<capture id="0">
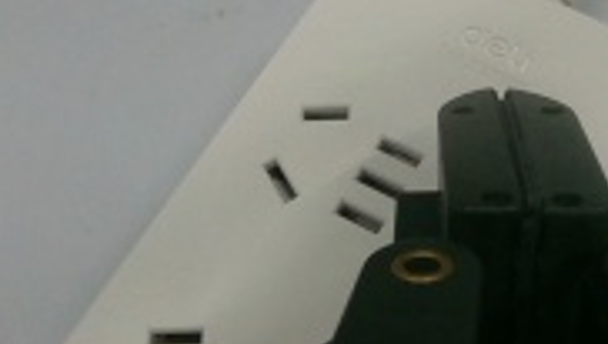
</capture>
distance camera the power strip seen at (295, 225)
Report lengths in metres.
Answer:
0.118 m
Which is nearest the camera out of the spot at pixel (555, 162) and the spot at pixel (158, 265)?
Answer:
the spot at pixel (555, 162)
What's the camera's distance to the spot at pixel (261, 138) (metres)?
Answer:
0.125 m
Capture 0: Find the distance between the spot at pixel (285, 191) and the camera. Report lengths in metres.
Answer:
0.121 m
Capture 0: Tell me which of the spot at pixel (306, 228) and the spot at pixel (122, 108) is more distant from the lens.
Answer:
the spot at pixel (122, 108)
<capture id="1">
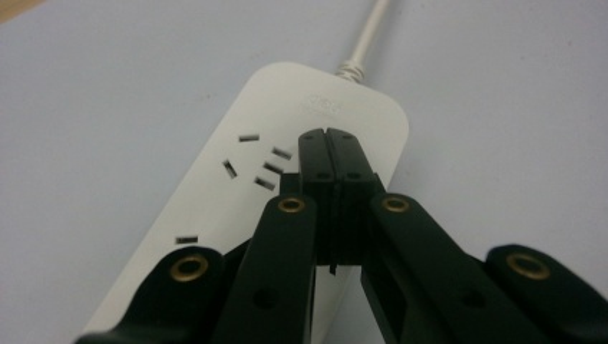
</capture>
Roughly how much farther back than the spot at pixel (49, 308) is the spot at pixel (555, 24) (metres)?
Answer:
0.037 m
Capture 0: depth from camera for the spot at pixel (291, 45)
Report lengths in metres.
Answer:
0.132 m
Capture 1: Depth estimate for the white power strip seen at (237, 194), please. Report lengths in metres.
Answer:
0.111 m
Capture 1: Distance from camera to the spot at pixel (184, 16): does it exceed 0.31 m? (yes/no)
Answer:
no
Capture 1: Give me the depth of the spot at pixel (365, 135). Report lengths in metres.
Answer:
0.116 m
